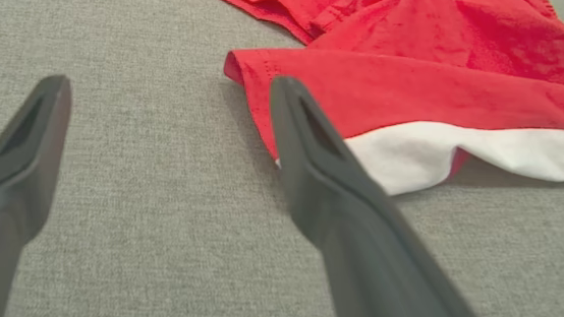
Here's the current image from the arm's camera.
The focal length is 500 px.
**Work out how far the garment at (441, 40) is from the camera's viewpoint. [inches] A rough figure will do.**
11 in.

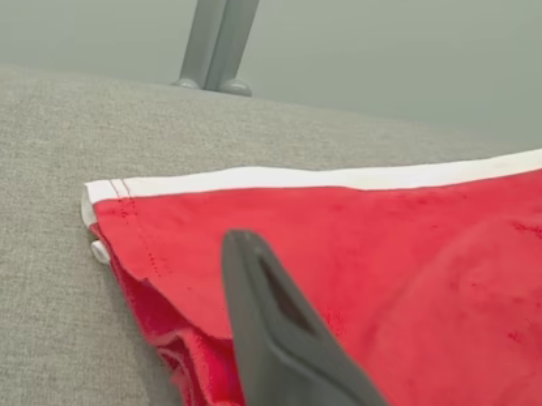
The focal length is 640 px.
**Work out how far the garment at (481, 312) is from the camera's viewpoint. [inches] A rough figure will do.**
10 in.

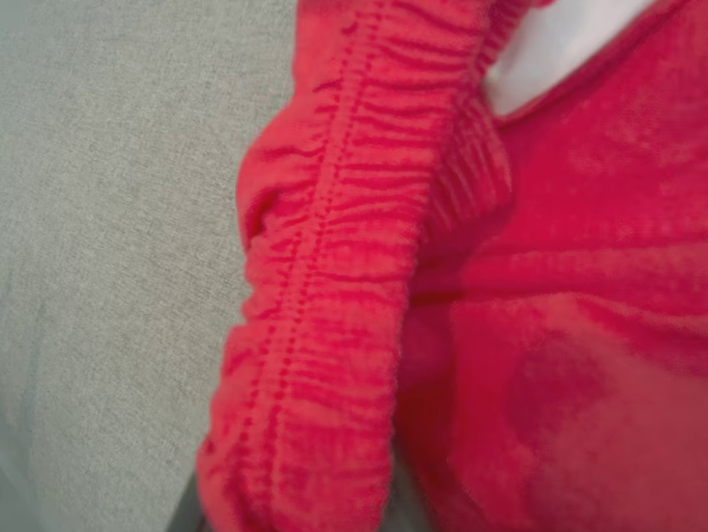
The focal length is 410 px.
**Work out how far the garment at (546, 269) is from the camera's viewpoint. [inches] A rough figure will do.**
4 in.

